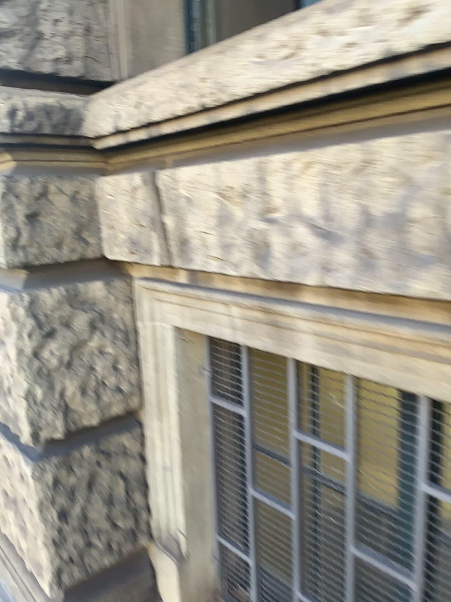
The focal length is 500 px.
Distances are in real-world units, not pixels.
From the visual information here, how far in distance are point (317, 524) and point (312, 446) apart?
214mm

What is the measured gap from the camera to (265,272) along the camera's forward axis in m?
1.01

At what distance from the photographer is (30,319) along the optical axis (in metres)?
1.40

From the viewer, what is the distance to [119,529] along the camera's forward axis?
1.71m

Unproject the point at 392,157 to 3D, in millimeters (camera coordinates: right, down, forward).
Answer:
(260, -212, 775)

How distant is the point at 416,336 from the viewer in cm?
83

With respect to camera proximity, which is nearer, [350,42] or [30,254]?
[350,42]

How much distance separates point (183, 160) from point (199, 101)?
0.19 metres

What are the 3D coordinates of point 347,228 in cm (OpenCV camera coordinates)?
(21, -11, 86)

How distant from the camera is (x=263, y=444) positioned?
1.43 meters

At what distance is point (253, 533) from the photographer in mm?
1511

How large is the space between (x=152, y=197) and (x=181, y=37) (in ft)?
2.01

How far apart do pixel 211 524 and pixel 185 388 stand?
19.6 inches

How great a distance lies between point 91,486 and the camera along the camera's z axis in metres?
1.62

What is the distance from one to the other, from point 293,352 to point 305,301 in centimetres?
15

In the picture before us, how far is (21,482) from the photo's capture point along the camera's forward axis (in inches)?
65.5

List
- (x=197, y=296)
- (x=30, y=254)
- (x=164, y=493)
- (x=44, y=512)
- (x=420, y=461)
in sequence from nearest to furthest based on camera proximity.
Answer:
(x=420, y=461), (x=197, y=296), (x=30, y=254), (x=44, y=512), (x=164, y=493)

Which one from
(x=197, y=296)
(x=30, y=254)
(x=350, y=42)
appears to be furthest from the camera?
(x=30, y=254)

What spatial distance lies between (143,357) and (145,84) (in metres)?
0.79

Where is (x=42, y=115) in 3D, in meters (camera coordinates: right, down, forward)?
(-0.49, -0.48, 1.33)

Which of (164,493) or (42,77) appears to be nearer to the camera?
(42,77)

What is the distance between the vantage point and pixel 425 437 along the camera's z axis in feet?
3.40

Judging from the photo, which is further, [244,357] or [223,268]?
[244,357]
